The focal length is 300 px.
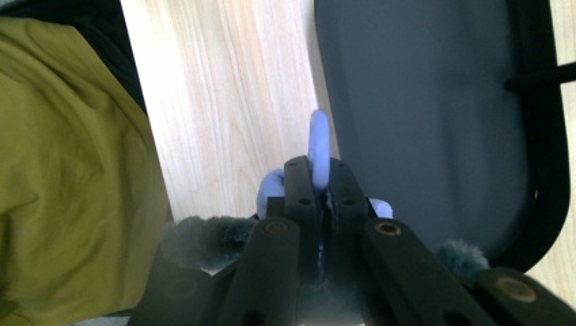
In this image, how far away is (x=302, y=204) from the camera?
81 mm

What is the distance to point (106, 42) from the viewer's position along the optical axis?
320 millimetres

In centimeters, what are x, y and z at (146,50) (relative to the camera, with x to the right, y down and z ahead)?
(-12.1, -9.6, 25.1)

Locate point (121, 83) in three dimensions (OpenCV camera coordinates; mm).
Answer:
(-183, -87, 323)

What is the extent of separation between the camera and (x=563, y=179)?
0.211 metres

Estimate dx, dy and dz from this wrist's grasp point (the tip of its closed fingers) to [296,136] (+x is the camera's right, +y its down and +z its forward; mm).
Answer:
(-1, -29, 137)

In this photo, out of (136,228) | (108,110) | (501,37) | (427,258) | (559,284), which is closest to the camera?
(427,258)

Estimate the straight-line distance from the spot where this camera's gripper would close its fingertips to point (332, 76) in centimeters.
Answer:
15.2

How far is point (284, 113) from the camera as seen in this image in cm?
24.8

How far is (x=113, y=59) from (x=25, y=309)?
29.7 cm

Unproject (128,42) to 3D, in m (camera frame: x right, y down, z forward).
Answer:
(-0.171, -0.129, 0.316)

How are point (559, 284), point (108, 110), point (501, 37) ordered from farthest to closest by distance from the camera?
1. point (108, 110)
2. point (559, 284)
3. point (501, 37)

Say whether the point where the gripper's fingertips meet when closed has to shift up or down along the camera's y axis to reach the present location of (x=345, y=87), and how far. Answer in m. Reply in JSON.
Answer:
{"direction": "up", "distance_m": 0.068}

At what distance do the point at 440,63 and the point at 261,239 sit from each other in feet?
0.756

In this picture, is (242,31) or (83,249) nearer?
(242,31)

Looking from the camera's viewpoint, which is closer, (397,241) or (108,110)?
(397,241)

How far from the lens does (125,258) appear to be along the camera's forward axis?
330 millimetres

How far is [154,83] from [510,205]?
0.316 meters

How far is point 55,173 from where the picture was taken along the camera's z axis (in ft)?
0.933

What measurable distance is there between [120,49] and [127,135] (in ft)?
0.310

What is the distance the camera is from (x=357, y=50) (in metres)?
0.236

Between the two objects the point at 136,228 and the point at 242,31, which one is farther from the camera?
the point at 136,228

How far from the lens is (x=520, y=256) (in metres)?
0.228

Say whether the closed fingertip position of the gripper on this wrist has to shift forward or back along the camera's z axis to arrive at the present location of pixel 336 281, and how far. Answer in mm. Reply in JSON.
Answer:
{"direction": "back", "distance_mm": 34}

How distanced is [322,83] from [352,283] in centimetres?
19.0

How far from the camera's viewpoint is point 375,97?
240 millimetres

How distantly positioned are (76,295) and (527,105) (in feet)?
1.593
